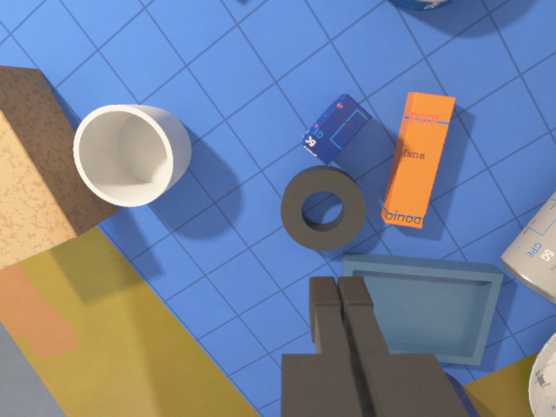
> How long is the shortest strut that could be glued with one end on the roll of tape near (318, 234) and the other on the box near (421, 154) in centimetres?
1.5 cm
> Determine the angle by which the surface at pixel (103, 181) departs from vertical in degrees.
1°
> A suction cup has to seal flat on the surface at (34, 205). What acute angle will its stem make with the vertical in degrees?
0°
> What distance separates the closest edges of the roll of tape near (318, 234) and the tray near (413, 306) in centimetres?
1.2 cm
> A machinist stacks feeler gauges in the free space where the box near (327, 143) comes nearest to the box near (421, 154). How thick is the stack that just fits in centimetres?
3.1 cm
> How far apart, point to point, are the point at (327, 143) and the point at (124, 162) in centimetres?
16.5 cm
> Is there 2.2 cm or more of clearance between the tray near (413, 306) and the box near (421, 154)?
yep
